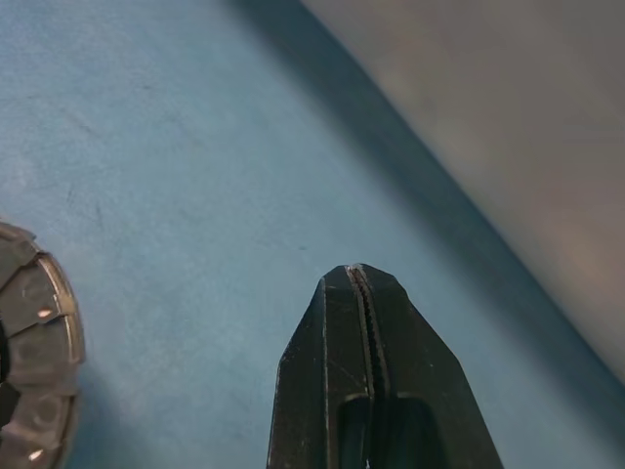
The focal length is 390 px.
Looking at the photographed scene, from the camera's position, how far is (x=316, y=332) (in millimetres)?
73

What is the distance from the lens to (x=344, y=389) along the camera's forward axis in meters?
0.061

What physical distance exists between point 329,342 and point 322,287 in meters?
0.017

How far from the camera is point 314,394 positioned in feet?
0.202

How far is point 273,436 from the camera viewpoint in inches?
2.29

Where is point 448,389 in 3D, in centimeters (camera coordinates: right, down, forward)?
(2.2, 2.5, 6.2)

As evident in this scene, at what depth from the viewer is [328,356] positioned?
2.62 inches

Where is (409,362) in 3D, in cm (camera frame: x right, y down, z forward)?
(1.7, 2.1, 6.5)

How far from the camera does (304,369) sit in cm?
6.7

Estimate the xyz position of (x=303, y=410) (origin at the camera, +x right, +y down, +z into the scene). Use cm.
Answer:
(-0.1, 2.7, 6.0)

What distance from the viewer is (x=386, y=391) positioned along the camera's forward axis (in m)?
0.060

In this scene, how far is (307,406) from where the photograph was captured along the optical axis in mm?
60

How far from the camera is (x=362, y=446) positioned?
6.4 cm
